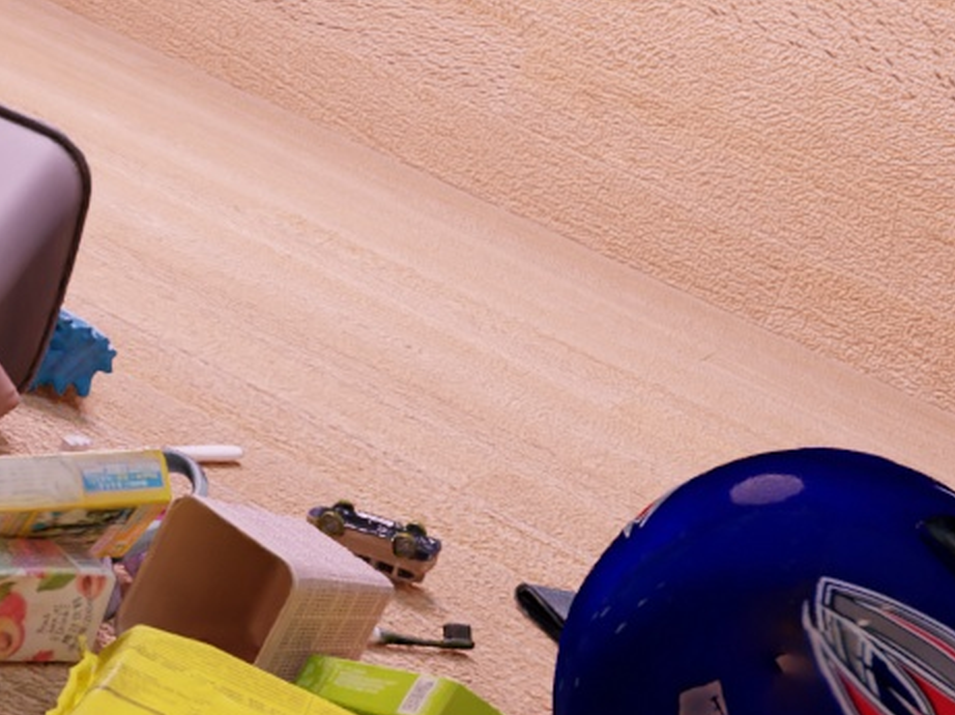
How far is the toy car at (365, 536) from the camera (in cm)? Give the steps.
Edges: (308, 509), (424, 579)
Actual size across the view ~ 8.9 cm
Apparent size = sqrt((424 - 308)**2 + (579 - 509)**2) = 135 px
Focal length ~ 1900 px
Depth = focal length * actual size / apparent size = 1900 * 8.9 / 135 = 125.3 cm
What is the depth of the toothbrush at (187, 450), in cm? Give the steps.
Edges: (59, 442), (243, 455)
Actual size across the view ~ 12.4 cm
Apparent size = sqrt((243 - 59)**2 + (455 - 442)**2) = 184 px
Depth = focal length * actual size / apparent size = 1900 * 12.4 / 184 = 128.0 cm
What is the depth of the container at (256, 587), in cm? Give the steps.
Edges: (146, 553), (379, 624)
Actual size across the view ~ 12.7 cm
Apparent size = sqrt((379 - 146)**2 + (624 - 553)**2) = 244 px
Depth = focal length * actual size / apparent size = 1900 * 12.7 / 244 = 98.9 cm
